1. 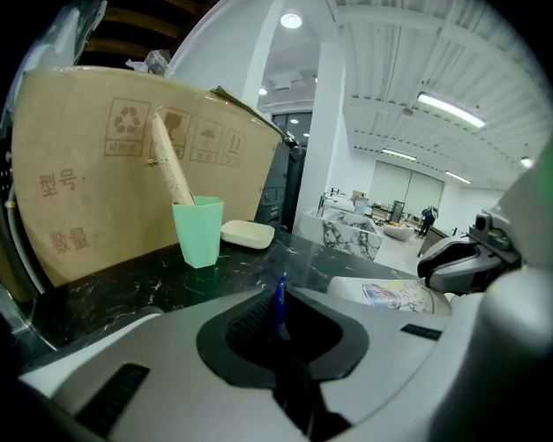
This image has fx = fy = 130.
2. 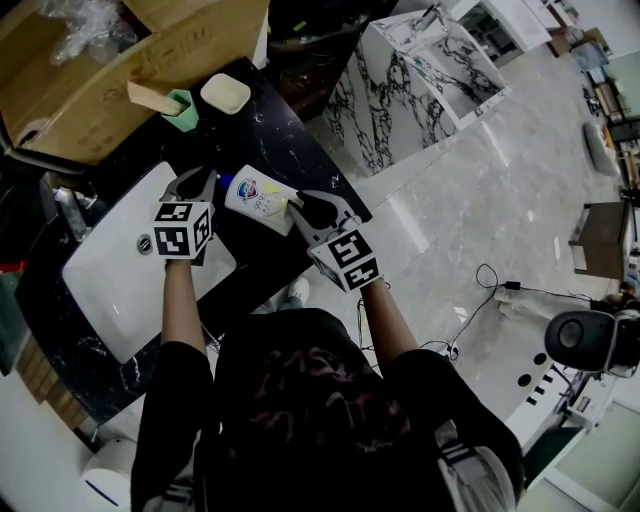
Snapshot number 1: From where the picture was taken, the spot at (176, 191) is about 13.2 cm away.
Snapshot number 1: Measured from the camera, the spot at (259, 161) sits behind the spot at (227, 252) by 10.7 cm.
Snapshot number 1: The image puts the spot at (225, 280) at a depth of 16.2 cm.
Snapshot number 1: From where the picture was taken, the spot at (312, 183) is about 119.2 cm away.
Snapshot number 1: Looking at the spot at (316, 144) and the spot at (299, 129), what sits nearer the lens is the spot at (316, 144).
